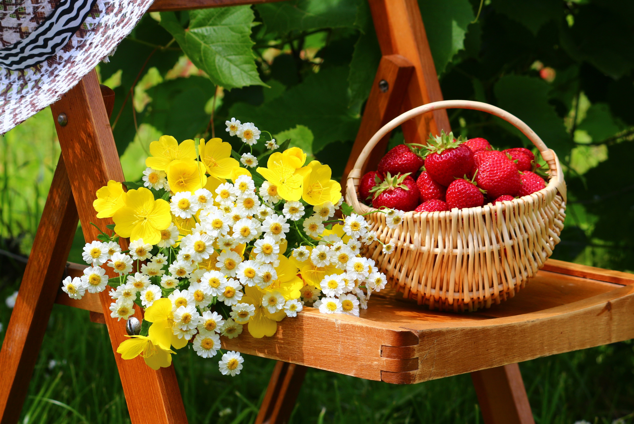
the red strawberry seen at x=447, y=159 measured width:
0.038 meters
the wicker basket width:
0.159 meters
